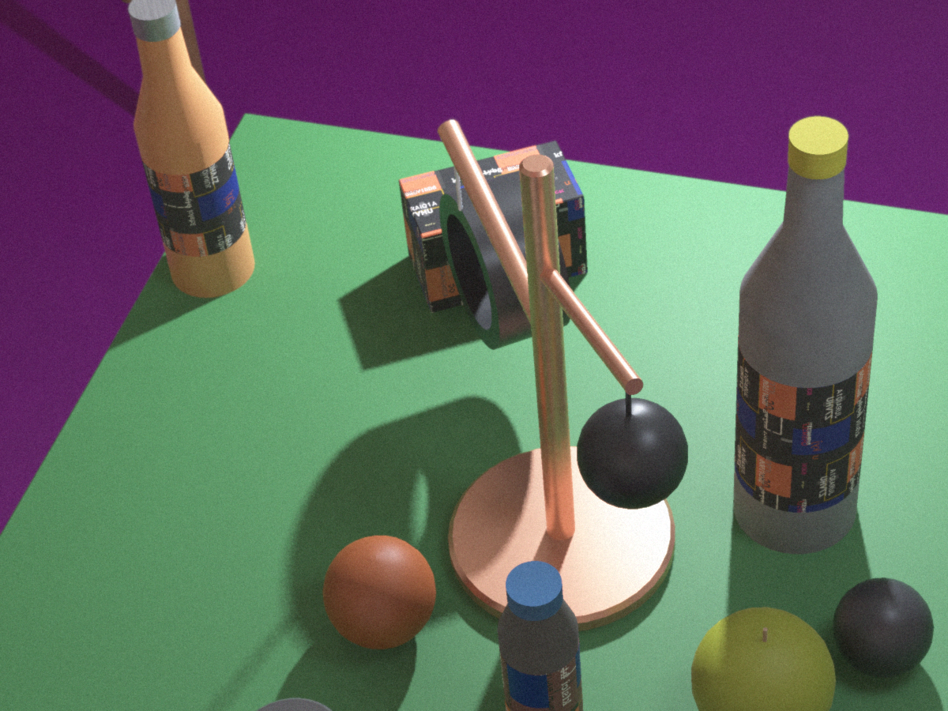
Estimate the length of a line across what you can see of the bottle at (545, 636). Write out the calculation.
True span ≈ 4.3 cm
Endpoints: (499, 639), (577, 634)
Span in pixels = √((577 - 499)² + (639 - 634)²) = 78 px
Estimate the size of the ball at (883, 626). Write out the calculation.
True span ≈ 5.6 cm
Endpoints: (883, 577), (883, 677)
Span in pixels = 677 - 577 = 100 px
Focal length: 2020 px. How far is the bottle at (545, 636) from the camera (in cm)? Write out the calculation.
Depth = focal length · true span / span in pixels = 2020 · 4.3 / 78 = 111.4 cm
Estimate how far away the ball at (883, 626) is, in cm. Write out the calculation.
Depth = focal length · true span / span in pixels = 2020 · 5.6 / 100 = 113.1 cm
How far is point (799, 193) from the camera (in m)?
1.055
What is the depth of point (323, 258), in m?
1.445
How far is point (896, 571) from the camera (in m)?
1.218
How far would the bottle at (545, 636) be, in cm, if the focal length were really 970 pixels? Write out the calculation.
Depth = focal length · true span / span in pixels = 970 · 4.3 / 78 = 53.5 cm
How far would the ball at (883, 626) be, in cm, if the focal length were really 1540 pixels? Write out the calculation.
Depth = focal length · true span / span in pixels = 1540 · 5.6 / 100 = 86.2 cm
